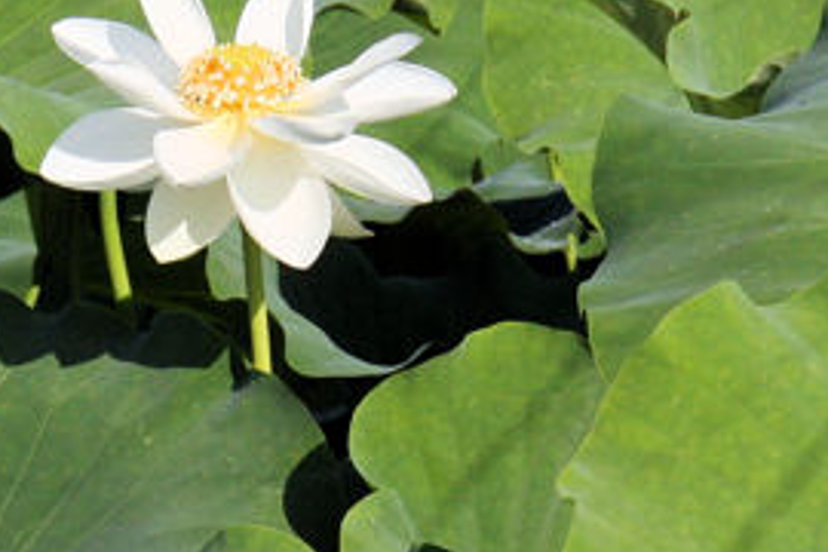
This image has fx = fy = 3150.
### Which is at less depth: the white lotus flower or point (1, 231)?
white lotus flower

### Which is at less depth: point (642, 1) or point (225, 381)?
point (225, 381)

### What's the camera depth reading for point (479, 418)? Report lengths in feet. Leave out the unit.
5.2

### Distance between point (642, 1) and the white lotus flower at (240, 121) please
Report lengths in feet. Leave out the unit.
1.5

### Straight-line distance, point (225, 381) to point (1, 231)? Report lengths in feet. Leave out the unit.
1.9

